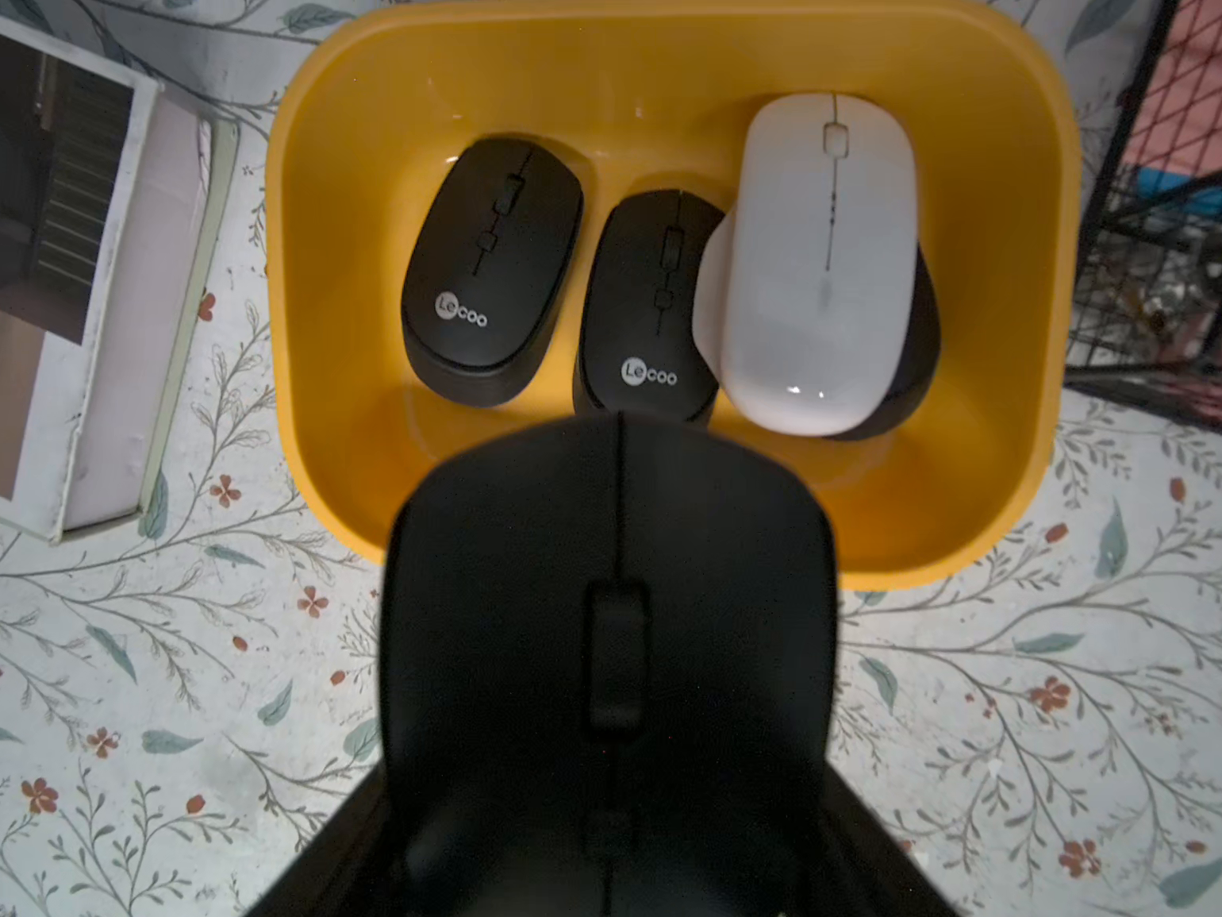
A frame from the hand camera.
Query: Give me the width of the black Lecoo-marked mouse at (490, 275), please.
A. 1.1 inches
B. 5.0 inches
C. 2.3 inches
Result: C.
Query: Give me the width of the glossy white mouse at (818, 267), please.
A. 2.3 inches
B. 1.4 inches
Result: A.
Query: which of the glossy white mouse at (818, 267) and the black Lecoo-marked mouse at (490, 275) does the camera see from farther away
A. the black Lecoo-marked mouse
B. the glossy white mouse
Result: A.
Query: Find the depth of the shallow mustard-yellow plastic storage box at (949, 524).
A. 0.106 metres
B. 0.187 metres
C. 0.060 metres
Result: B.
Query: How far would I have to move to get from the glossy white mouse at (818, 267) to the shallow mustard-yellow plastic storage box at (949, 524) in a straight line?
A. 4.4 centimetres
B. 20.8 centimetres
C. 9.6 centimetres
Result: C.
